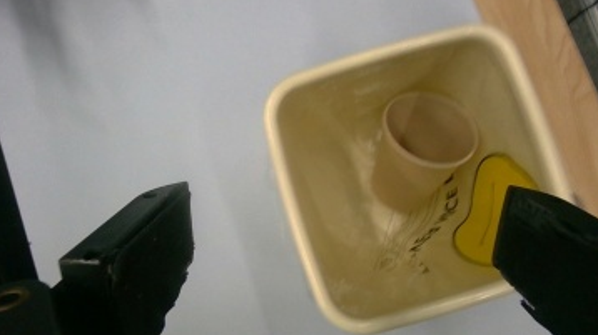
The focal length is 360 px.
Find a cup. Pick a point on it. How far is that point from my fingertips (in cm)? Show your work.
Where the fingertips would meet: at (335, 205), depth ≈ 11.2 cm
Cup: at (428, 140), depth ≈ 31.9 cm
Ahead = object depth - fingertip depth = 31.9 - 11.2 = 20.7 cm
Right of the fingertips ≈ 9.8 cm
Down from the fingertips ≈ -4.5 cm
Total distance = sqrt(ahead^2 + right^2 + down^2) = sqrt(20.7^2 + 9.8^2 + (-4.5)^2) = 23.3 cm
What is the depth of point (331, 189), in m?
0.345
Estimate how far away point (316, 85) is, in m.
0.222
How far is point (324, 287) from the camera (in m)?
0.202
